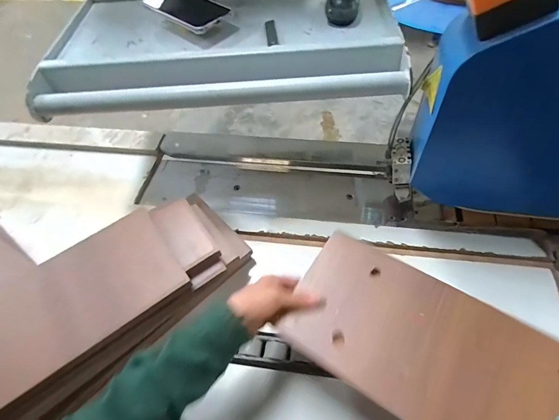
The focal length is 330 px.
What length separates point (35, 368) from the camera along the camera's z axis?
0.389 m

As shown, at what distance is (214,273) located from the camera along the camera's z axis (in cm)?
47.4

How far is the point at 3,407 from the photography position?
1.235 ft

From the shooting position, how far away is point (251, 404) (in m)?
0.480

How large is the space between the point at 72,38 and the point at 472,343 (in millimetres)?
750

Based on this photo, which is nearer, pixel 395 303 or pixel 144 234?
pixel 395 303

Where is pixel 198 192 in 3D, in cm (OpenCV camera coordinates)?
(-17.3, -3.8, 72.3)

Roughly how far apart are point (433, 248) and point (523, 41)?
0.463 metres

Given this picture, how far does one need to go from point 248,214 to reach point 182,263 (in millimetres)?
256

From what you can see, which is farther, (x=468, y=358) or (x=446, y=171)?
(x=446, y=171)

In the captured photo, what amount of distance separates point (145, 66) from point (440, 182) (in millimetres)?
692

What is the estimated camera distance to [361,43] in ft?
1.622

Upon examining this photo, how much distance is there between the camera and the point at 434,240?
59.2 cm

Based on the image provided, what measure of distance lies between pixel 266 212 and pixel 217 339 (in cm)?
36.2

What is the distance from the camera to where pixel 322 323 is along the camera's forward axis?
15.76 inches

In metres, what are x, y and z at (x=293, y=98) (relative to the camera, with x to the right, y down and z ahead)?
(0.022, -0.171, 0.501)

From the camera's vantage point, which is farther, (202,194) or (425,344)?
(202,194)

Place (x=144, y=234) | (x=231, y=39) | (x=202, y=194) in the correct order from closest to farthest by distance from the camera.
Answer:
1. (x=144, y=234)
2. (x=231, y=39)
3. (x=202, y=194)

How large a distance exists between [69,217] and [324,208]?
548mm

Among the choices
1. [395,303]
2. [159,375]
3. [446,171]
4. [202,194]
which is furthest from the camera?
[446,171]

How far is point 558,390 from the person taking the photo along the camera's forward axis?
0.321 meters

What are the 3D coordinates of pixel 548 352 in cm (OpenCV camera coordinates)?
(29.5, 15.6, 34.4)

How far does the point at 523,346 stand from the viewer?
0.350 m
